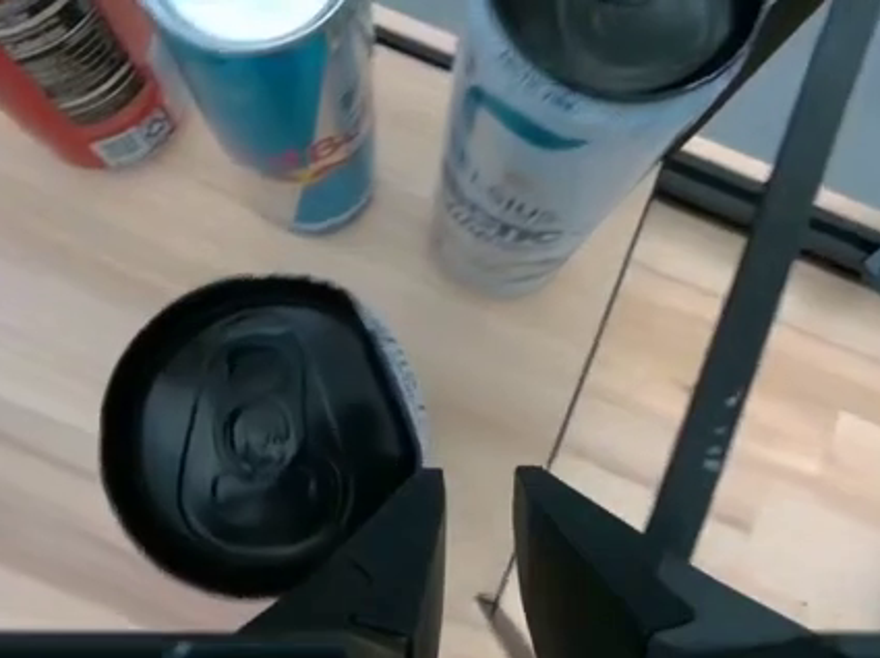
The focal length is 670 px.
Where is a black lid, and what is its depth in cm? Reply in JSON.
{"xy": [626, 50], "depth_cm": 12.5}
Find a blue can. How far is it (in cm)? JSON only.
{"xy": [272, 54], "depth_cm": 14.7}
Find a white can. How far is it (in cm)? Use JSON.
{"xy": [553, 147], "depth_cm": 14.0}
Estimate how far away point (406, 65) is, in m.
0.29
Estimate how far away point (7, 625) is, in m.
0.30
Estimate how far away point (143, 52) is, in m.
0.23
